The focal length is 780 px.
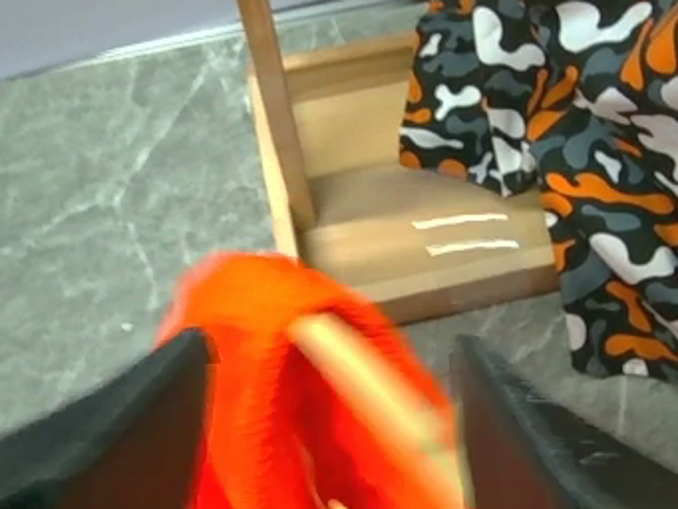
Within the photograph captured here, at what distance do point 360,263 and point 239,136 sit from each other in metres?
0.169

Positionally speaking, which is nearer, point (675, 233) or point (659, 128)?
point (659, 128)

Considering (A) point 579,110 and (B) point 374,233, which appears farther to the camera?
(B) point 374,233

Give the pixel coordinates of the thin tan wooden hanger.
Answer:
[368, 382]

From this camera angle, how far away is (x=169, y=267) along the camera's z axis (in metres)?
0.639

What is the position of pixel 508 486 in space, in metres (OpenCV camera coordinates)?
(0.022, 0.029, 0.098)

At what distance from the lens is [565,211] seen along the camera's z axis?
0.521 meters

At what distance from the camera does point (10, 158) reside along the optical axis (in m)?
0.702

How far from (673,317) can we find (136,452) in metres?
0.450

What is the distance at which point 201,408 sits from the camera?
0.466ft

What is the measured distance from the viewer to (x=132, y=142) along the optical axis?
698 mm

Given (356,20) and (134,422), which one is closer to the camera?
(134,422)

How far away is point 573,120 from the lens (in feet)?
1.752

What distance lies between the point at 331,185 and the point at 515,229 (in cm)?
15.6

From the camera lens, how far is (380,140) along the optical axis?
2.190 ft

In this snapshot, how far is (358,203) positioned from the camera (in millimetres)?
643

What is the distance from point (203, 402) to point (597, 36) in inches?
13.84

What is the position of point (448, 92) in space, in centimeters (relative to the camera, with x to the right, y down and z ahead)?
(9.1, -13.5, 64.5)
